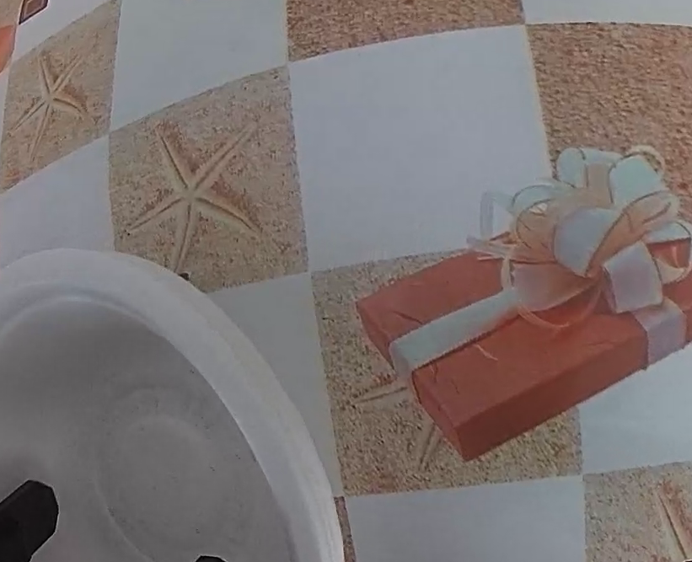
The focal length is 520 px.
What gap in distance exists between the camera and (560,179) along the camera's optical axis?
5.27 inches

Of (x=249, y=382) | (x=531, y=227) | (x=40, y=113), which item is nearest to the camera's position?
(x=249, y=382)

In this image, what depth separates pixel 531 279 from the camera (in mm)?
135

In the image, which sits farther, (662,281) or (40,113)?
(40,113)

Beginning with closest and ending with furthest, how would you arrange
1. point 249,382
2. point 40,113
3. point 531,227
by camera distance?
point 249,382 → point 531,227 → point 40,113

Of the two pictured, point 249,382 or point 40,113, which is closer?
point 249,382

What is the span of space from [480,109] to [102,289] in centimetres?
10.8

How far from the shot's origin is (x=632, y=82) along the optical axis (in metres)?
0.129

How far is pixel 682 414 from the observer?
120 mm

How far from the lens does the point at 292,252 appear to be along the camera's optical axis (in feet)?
0.500

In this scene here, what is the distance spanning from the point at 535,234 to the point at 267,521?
0.113m

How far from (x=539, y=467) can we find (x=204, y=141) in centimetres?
14.3

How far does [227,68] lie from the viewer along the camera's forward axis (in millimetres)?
162

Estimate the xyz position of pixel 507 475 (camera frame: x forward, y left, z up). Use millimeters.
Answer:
(132, -45, -53)

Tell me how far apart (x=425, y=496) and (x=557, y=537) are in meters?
0.041

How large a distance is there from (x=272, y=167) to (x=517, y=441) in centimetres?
10.7

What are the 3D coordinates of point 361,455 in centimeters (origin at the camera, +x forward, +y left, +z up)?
(14.4, -0.4, -5.0)

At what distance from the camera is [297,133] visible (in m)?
0.154

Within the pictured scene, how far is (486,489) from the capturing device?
0.438ft

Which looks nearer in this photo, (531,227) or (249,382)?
(249,382)

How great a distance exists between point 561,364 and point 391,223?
61mm

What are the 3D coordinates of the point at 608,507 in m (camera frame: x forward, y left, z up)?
(0.124, -0.074, -0.062)

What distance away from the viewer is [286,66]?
15.7 centimetres
